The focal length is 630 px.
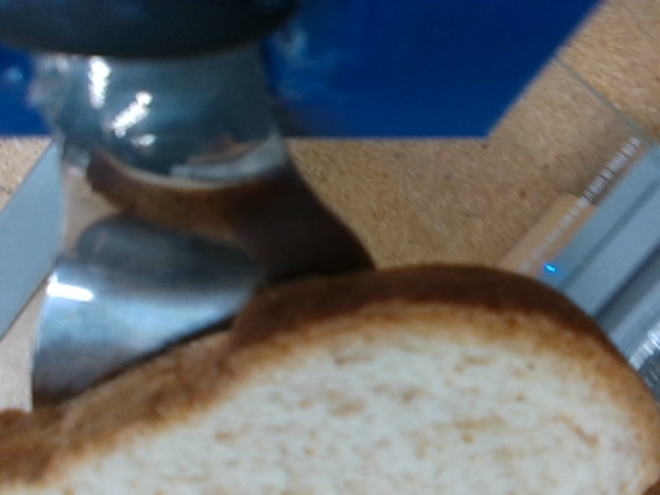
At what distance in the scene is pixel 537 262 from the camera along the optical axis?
239mm

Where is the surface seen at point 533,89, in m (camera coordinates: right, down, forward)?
(0.084, -0.067, 0.276)

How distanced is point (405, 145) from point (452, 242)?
1.96 inches

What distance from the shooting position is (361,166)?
275 mm

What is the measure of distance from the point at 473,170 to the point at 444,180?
0.014 meters

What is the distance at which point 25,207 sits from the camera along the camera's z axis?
26.1cm

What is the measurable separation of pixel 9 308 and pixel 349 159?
0.527 ft

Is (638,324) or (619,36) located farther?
(619,36)

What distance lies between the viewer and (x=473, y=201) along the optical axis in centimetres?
28.4

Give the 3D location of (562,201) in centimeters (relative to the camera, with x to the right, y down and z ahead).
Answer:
(10.0, -2.0, 28.4)

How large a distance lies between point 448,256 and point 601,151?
83 millimetres

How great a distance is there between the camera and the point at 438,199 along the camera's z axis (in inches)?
11.12

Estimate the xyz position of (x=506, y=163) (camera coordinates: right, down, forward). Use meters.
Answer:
(0.074, -0.036, 0.282)

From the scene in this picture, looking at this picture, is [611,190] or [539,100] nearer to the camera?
[611,190]

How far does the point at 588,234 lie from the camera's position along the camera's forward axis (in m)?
0.224

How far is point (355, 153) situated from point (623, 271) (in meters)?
0.116

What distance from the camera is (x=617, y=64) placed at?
0.279 m

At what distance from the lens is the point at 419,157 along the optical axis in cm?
27.7

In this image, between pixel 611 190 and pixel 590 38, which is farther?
pixel 590 38

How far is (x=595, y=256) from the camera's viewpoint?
22.4 centimetres

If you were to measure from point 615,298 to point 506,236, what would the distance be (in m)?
0.075
